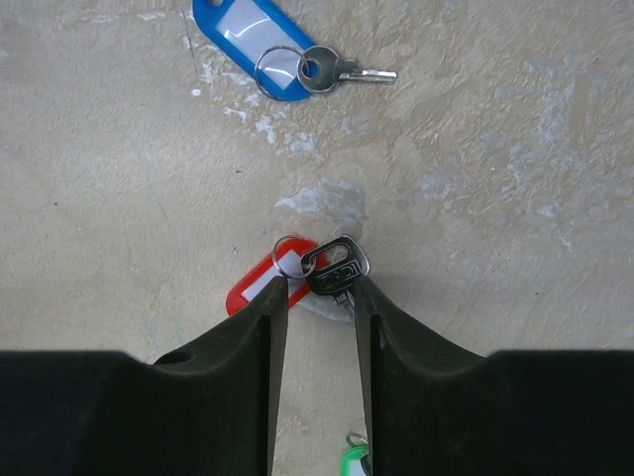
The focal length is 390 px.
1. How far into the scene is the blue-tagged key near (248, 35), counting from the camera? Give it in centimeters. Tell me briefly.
The distance from the camera to the blue-tagged key near (248, 35) is 12.7 centimeters.
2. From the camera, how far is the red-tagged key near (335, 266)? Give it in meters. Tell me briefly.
The estimated depth of the red-tagged key near (335, 266) from the camera is 0.152 meters.
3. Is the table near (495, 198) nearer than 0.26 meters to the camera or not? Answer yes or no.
Yes.
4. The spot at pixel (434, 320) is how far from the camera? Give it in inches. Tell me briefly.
Measured from the camera, the spot at pixel (434, 320) is 6.2 inches away.
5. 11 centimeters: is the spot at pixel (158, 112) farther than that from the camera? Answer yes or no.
Yes.
